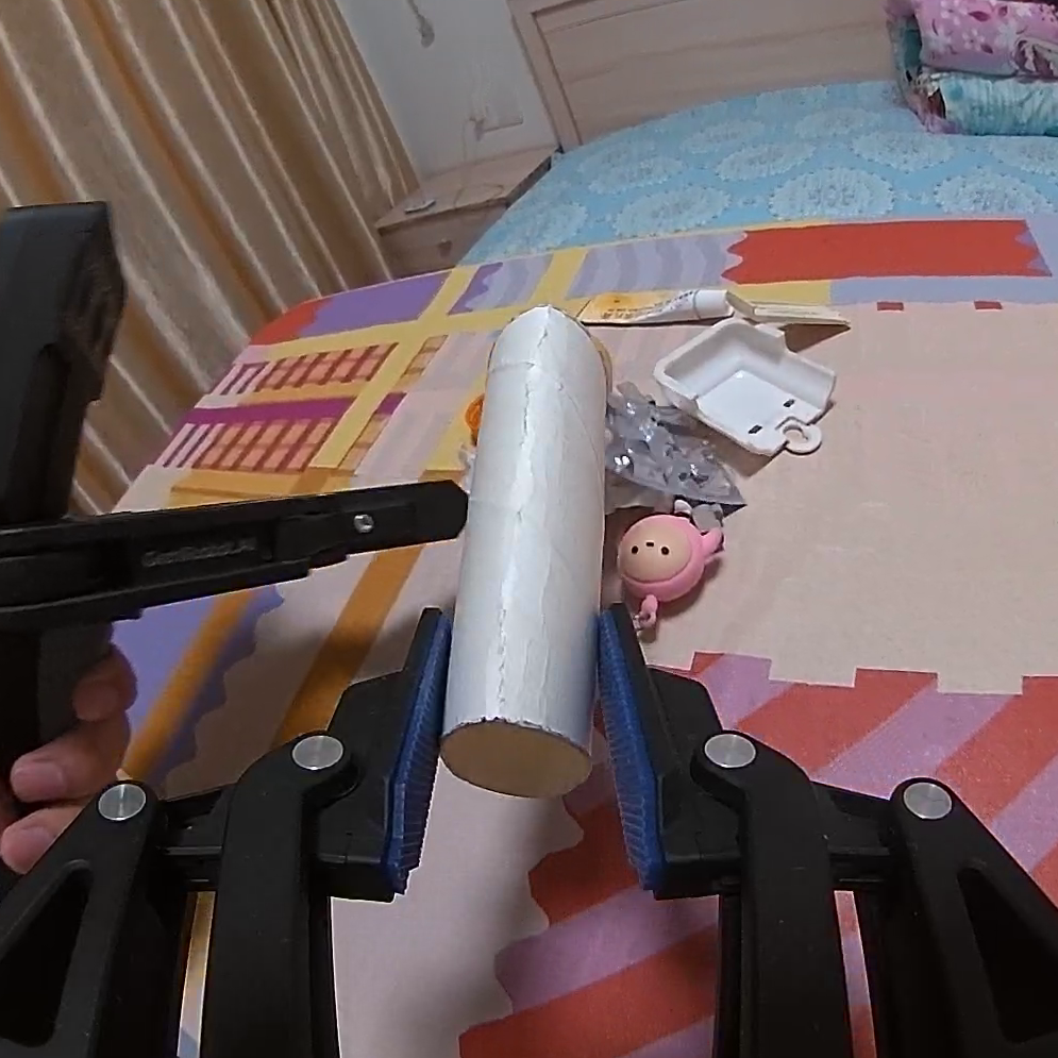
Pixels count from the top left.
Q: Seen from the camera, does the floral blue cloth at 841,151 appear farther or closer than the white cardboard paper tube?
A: farther
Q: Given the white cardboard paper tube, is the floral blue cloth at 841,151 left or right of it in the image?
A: right
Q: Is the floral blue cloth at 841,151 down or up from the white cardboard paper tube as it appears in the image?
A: up
